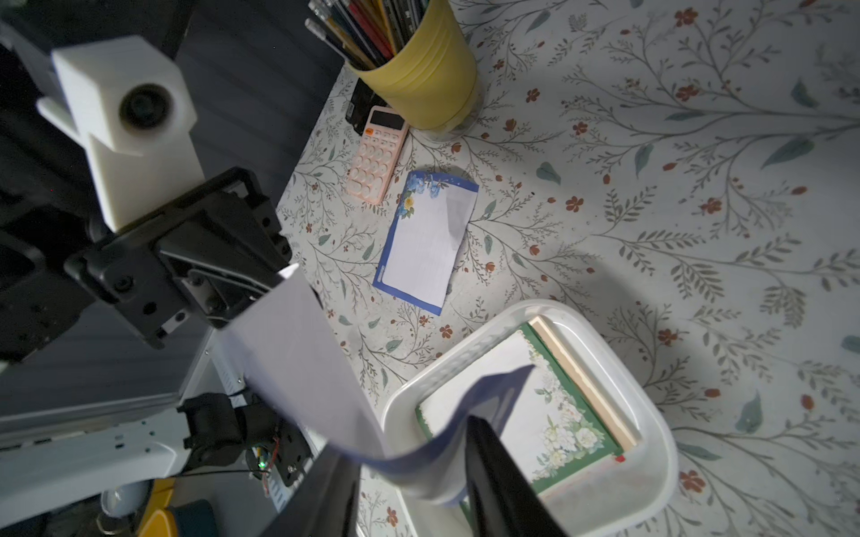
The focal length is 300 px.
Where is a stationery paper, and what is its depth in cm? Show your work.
Pixel: (437, 198)
Edge pixels: (405, 300), (445, 174)
Apparent size = sqrt((445 - 405)^2 + (300 - 174)^2) = 132 px
Physical size: about 16.8 cm
Depth = focal length * physical size / apparent size = 300 * 16.8 / 132 = 38.2 cm
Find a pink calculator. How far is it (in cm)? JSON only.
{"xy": [383, 137], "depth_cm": 47.4}
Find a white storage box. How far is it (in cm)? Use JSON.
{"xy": [613, 496], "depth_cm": 24.9}
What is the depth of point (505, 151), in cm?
37.7
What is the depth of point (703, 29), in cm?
28.6
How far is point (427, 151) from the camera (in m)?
0.44
